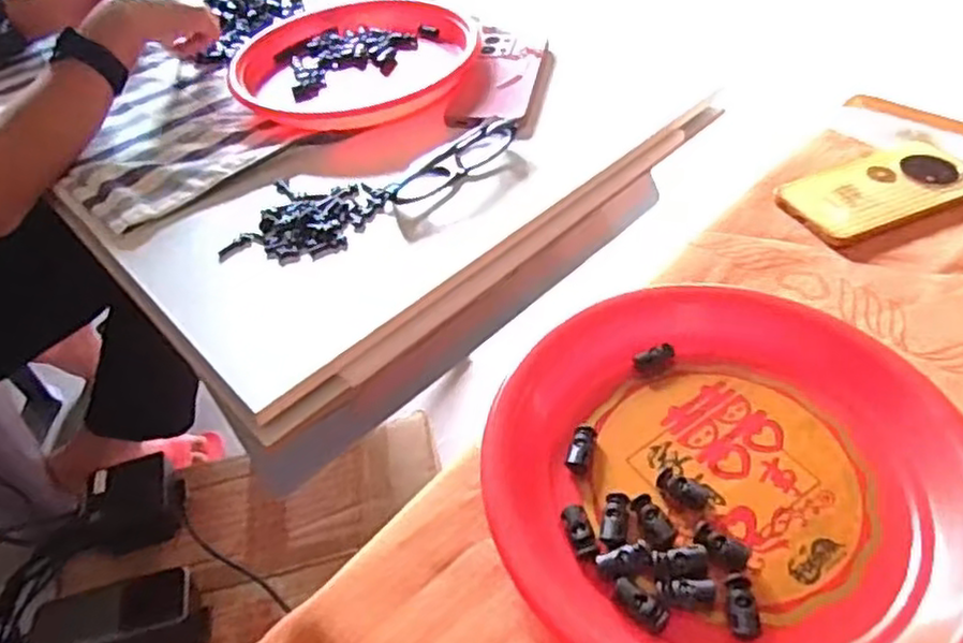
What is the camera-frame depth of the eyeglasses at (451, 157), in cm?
63.9
